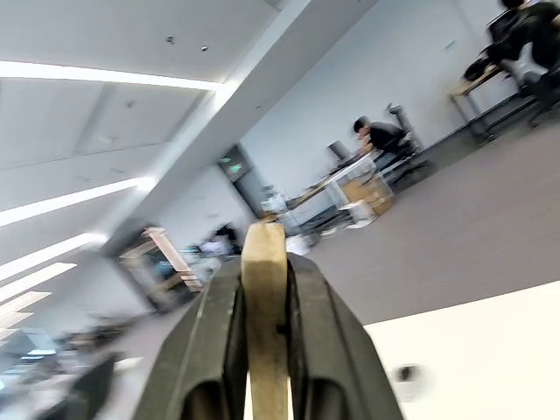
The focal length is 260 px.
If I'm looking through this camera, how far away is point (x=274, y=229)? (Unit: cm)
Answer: Around 9.5 centimeters.
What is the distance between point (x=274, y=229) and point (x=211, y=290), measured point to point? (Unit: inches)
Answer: Around 1.3 inches.
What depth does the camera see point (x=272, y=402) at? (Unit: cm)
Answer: Around 9.3 centimeters.
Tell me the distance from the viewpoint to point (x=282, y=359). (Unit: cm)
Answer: Around 8.5 centimeters.
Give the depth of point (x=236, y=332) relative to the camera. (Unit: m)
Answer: Around 0.067 meters.
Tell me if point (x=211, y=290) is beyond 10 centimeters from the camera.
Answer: Nope.
